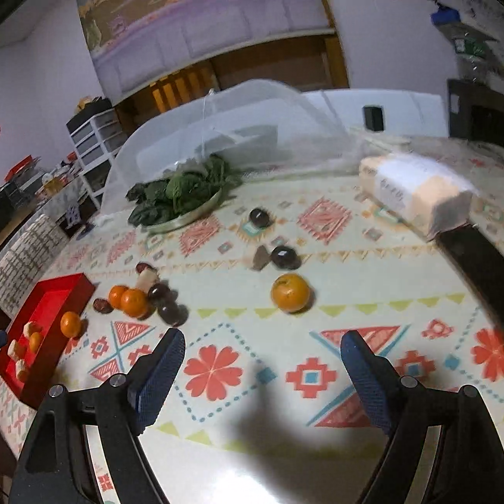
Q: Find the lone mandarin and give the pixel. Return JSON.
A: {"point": [290, 293]}
